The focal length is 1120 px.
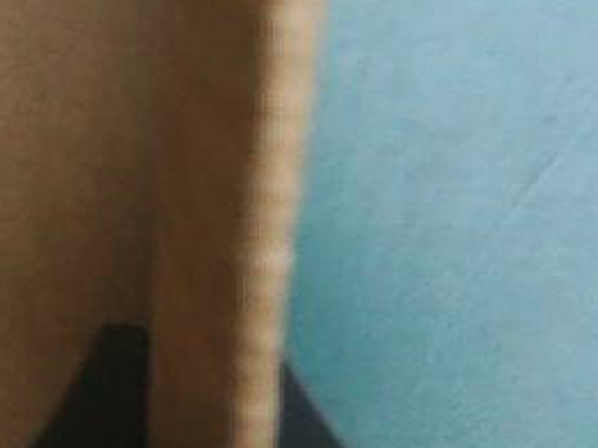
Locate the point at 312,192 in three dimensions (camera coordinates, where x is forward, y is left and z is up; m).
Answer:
(0.225, -0.003, 0.006)

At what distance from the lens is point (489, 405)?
8.99 inches

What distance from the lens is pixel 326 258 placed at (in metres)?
0.23

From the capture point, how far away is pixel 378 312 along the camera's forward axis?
0.23 meters

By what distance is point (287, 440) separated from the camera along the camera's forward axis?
0.10 meters

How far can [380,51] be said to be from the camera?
22.5 cm

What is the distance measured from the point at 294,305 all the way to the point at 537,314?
0.05 metres

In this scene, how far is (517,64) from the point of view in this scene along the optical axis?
22.7cm

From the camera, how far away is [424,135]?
22.6cm

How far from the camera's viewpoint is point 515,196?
22.7 centimetres

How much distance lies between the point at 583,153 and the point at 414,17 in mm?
42

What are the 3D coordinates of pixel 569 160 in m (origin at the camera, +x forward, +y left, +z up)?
(0.228, -0.053, 0.013)

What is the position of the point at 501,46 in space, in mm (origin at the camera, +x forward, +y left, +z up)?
(226, -40, 35)

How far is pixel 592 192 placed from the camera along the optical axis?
8.99 inches
